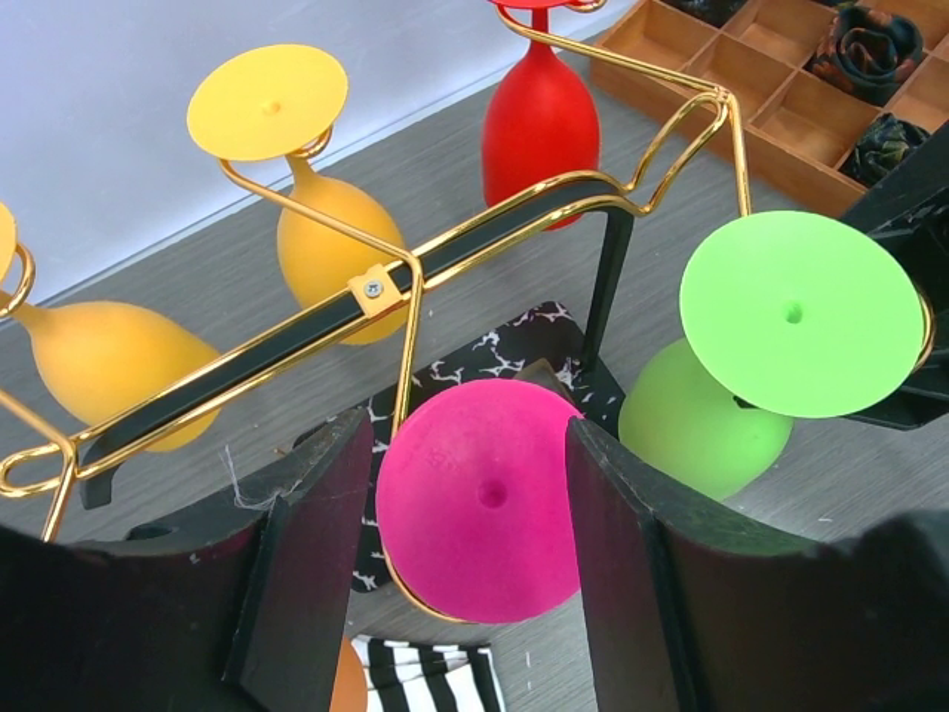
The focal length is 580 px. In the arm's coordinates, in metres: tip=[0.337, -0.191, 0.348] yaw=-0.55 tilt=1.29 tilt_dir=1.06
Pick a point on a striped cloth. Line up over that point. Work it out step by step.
Striped cloth: pixel (412, 678)
Going straight down, the gripper lands at: (480, 461)
Offset right in the image ≈ -0.075 m
Offset up in the image ≈ -0.092 m
Image right, in the arm's axes = (cos(yaw), sin(yaw)) = (cos(-0.55), sin(-0.55)) = (0.853, -0.523)
Image up, in the arm's axes = (-sin(yaw), cos(yaw)) = (0.523, 0.853)
Move = offset right · image right + offset up · image up = -0.075 · (0.853, -0.523) + (-0.092) · (0.523, 0.853) = (-0.112, -0.039) m
Goal = tip + move = (0.337, -0.191) + (-0.112, -0.039) = (0.225, -0.230) m
Length of the move = √((-0.112)² + (-0.039)²) = 0.119 m
Lined up to begin with (within 0.02 m)? 0.119 ≥ 0.02, so no
